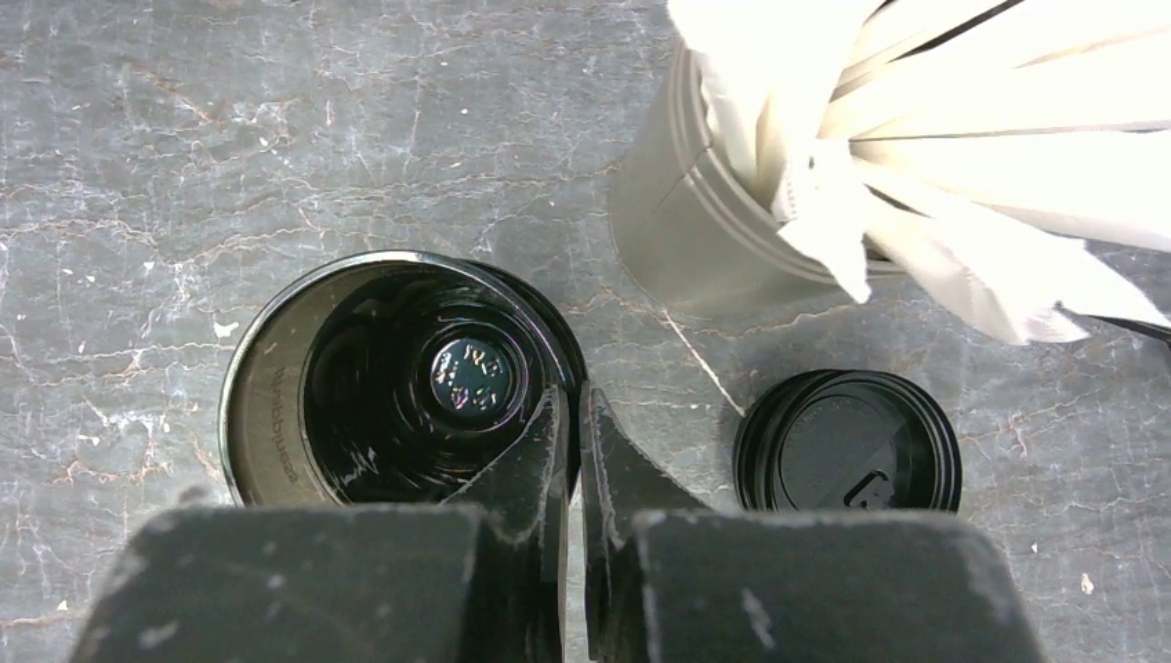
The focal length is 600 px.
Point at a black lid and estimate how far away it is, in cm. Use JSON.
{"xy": [847, 445], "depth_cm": 26.5}
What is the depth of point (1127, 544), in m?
0.311
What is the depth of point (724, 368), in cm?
29.8
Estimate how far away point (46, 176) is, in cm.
27.7
